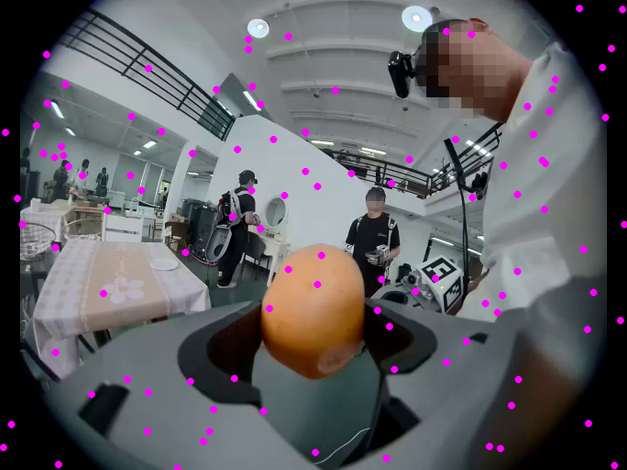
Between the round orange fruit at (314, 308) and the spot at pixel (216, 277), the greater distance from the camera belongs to the spot at pixel (216, 277).
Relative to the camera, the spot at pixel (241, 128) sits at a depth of 2.9 m.
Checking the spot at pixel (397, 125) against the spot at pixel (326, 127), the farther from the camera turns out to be the spot at pixel (326, 127).
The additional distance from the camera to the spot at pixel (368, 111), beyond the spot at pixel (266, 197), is 1.3 m.
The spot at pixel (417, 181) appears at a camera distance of 3.8 m.
